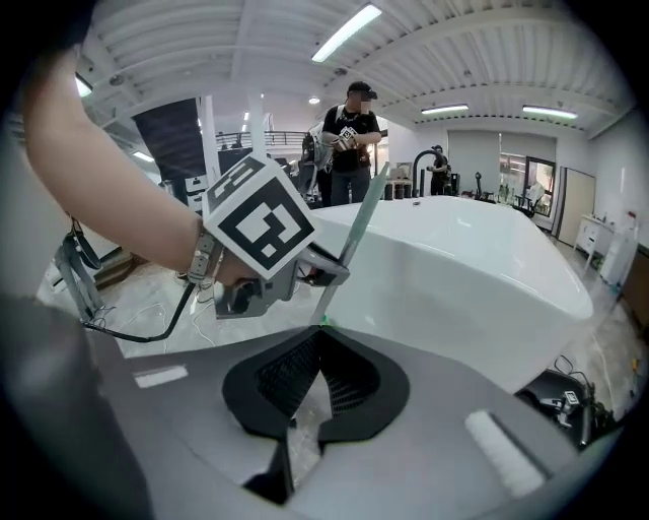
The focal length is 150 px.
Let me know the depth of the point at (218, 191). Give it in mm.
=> Somewhere near 99 millimetres.
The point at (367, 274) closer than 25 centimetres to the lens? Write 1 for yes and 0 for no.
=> 0
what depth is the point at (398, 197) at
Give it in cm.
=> 77.4 centimetres from the camera.
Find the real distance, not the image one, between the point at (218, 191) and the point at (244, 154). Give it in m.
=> They're about 1.930 metres apart.
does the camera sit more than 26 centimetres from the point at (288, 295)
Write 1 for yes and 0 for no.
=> 0
